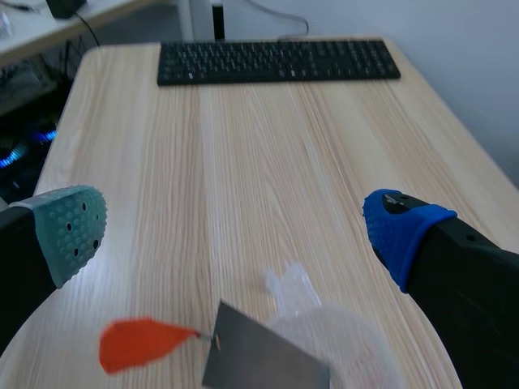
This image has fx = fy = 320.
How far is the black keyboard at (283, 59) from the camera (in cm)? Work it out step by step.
True size ≈ 41.7 cm
Edges: (159, 63), (391, 57)
Size in the image = sqrt((391 - 159)^2 + (63 - 57)^2) = 232 px
Depth = focal length * true size / size in the image = 320 * 41.7 / 232 = 57.5 cm
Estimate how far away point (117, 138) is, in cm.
44.0
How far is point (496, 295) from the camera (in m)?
0.063
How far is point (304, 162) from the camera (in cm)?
42.3
